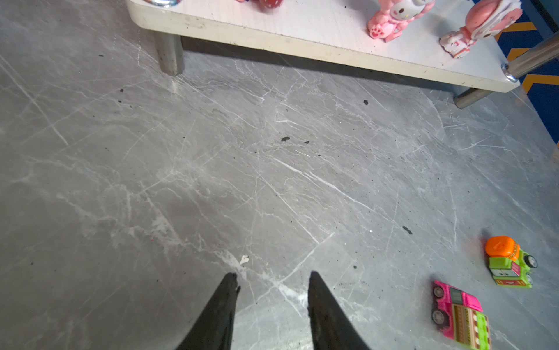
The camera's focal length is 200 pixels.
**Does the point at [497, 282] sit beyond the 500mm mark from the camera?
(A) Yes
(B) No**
B

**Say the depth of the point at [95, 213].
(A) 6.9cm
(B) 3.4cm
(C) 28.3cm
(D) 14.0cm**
D

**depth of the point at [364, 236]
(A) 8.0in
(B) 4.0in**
A

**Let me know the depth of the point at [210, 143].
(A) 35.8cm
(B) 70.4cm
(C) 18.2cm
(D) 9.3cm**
C

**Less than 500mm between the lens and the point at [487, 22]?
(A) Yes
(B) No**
A

